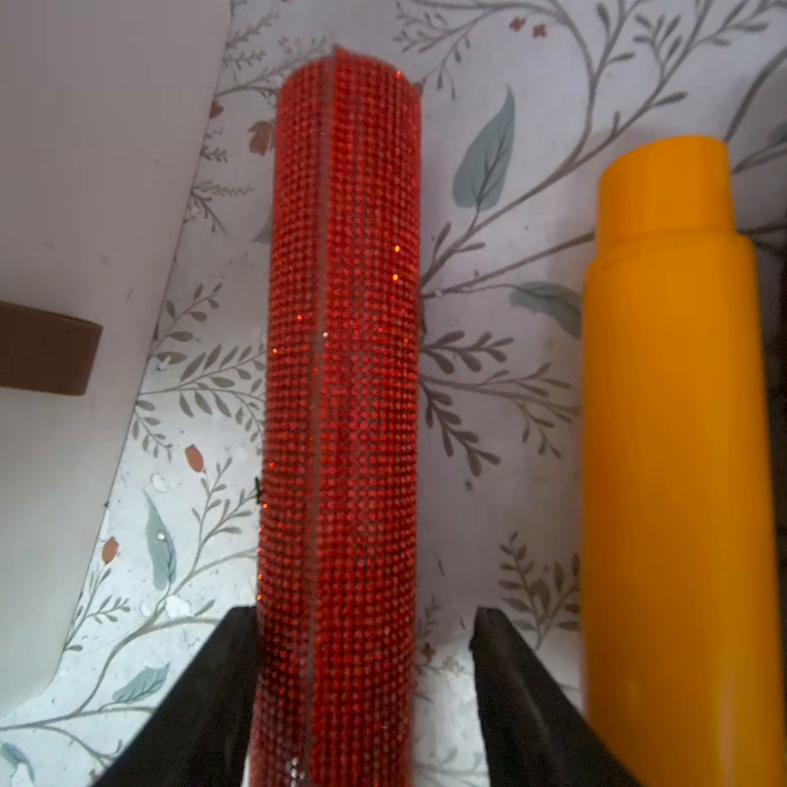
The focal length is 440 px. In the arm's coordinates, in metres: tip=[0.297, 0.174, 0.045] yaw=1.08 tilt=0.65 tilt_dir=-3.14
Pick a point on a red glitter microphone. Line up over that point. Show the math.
Red glitter microphone: pixel (341, 408)
Going straight down, the gripper lands at: (369, 636)
Offset right in the picture ≈ -0.004 m
Offset up in the picture ≈ 0.046 m
Picture right, in the arm's axes = (cos(yaw), sin(yaw)) = (cos(1.08), sin(1.08)) = (0.471, 0.882)
Picture up, in the arm's axes = (-sin(yaw), cos(yaw)) = (-0.882, 0.471)
Move = offset right * picture right + offset up * picture up = -0.004 * (0.471, 0.882) + 0.046 * (-0.882, 0.471) = (-0.042, 0.018) m
Target = tip + move = (0.297, 0.174) + (-0.042, 0.018) = (0.255, 0.192) m
Length of the move = sqrt((-0.042)^2 + 0.018^2) = 0.046 m
Already lined up (within 0.02 m)? 0.046 >= 0.02, so no
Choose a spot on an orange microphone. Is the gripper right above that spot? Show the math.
Orange microphone: pixel (675, 478)
Going straight down, the gripper lands at: (369, 636)
Offset right in the picture ≈ 0.060 m
Offset up in the picture ≈ 0.033 m
Picture right, in the arm's axes = (cos(yaw), sin(yaw)) = (cos(1.08), sin(1.08)) = (0.471, 0.882)
Picture up, in the arm's axes = (-sin(yaw), cos(yaw)) = (-0.882, 0.471)
Move = offset right * picture right + offset up * picture up = 0.060 * (0.471, 0.882) + 0.033 * (-0.882, 0.471) = (-0.001, 0.068) m
Target = tip + move = (0.297, 0.174) + (-0.001, 0.068) = (0.296, 0.242) m
Length of the move = sqrt((-0.001)^2 + 0.068^2) = 0.068 m
Lined up (within 0.02 m)? 0.068 >= 0.02, so no
